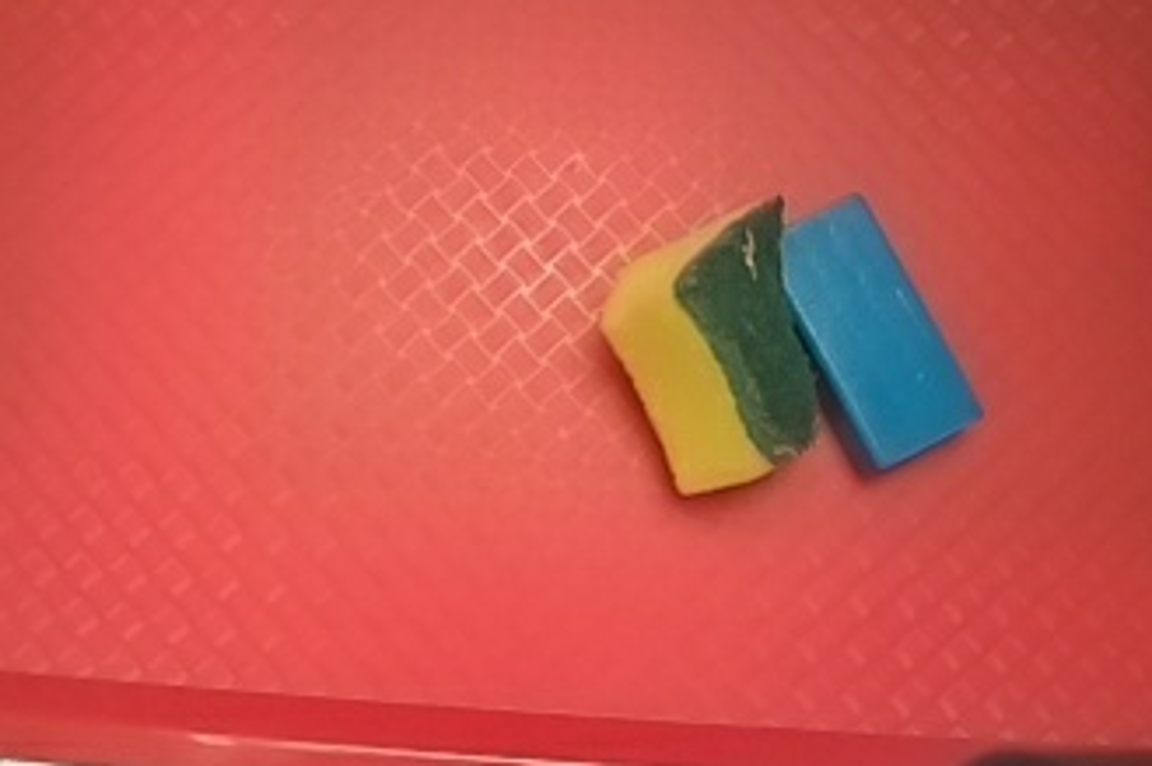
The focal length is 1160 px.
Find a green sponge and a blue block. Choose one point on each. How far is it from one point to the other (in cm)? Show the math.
Green sponge: pixel (712, 351), depth ~ 24.6 cm
Blue block: pixel (880, 330), depth ~ 26.5 cm
Offset across the image ~ 4.4 cm
Depth offset = 26.5 - 24.6 = 1.9 cm
Distance = sqrt(offset across the image**2 + depth offset**2) = sqrt(4.4**2 + 1.9**2) = 4.8 cm
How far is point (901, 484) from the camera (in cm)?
28.1
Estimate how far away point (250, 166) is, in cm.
29.4
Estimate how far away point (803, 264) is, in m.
0.266
